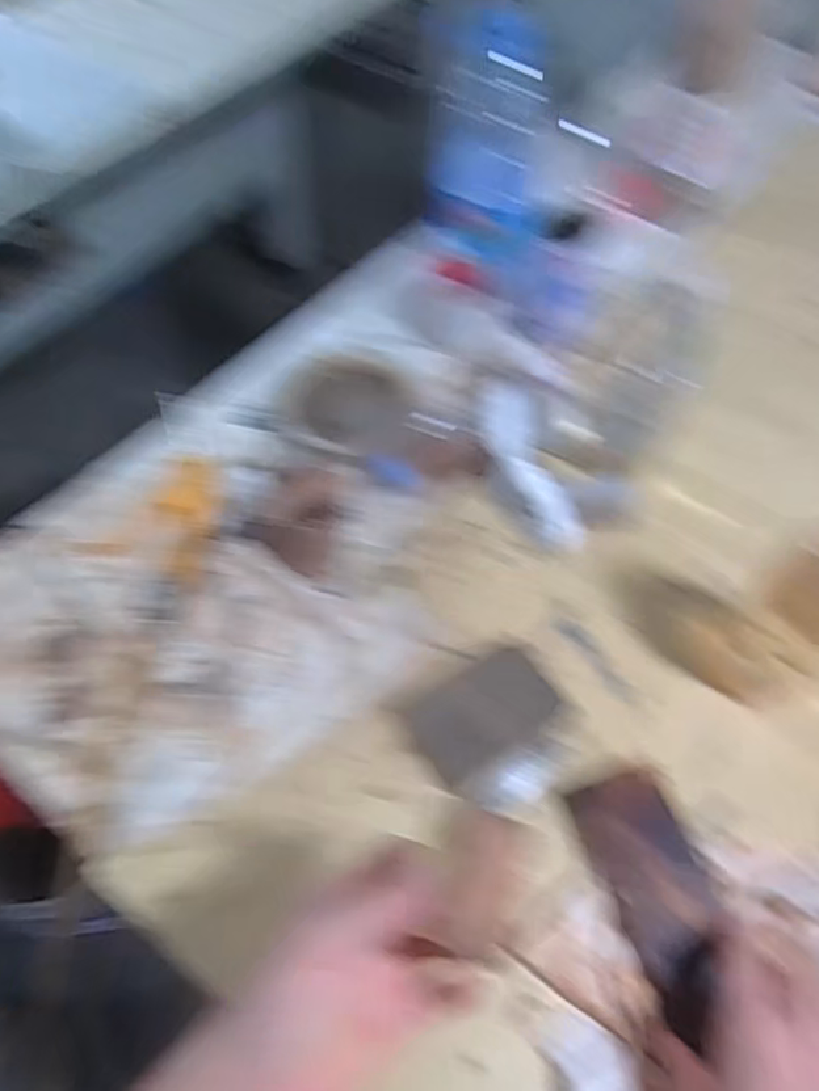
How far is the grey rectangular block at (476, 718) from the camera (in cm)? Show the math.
Edge pixels: (419, 754), (545, 675)
Physical size ≈ 10.6 cm
Size in pixels = √((545 − 419)² + (754 − 675)²) = 149 px
Focal length ≈ 770 px
Depth = focal length × physical size ÷ size in pixels = 770 × 10.6 ÷ 149 = 54.8 cm
